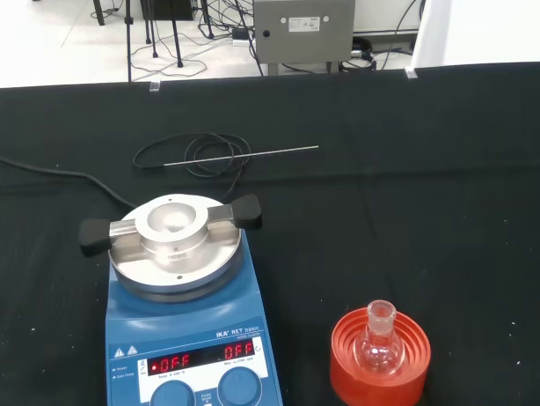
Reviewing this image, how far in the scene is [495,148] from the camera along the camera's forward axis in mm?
858

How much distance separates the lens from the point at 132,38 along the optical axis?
9.515ft

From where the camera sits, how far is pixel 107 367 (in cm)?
51.3

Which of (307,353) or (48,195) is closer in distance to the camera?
(307,353)

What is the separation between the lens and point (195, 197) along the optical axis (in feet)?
2.078

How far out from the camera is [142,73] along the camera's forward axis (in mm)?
2610

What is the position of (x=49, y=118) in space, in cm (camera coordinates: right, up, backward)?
(-38.7, 14.9, -95.4)

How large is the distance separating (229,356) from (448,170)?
0.472 metres

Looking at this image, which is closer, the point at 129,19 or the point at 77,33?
the point at 129,19

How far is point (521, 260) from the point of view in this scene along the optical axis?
67.2 centimetres

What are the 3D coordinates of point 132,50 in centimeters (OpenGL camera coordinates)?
(-70.9, 78.6, -279.1)

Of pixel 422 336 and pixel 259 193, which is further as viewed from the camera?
pixel 259 193

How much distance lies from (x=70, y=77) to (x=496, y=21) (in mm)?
1924

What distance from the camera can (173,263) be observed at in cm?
54.8

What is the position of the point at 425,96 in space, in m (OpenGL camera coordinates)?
(0.285, 0.196, -0.991)

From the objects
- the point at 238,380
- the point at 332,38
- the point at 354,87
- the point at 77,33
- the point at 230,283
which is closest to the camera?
the point at 238,380

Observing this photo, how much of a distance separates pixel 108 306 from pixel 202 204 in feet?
0.467

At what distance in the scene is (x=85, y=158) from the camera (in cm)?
85.7

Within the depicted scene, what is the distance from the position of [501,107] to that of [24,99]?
866mm

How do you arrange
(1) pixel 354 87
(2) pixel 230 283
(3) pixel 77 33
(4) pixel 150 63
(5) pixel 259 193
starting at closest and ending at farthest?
1. (2) pixel 230 283
2. (5) pixel 259 193
3. (1) pixel 354 87
4. (4) pixel 150 63
5. (3) pixel 77 33

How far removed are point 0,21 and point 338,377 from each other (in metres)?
3.296

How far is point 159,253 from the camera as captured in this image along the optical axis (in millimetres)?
549

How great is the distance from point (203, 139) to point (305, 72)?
172.9 cm
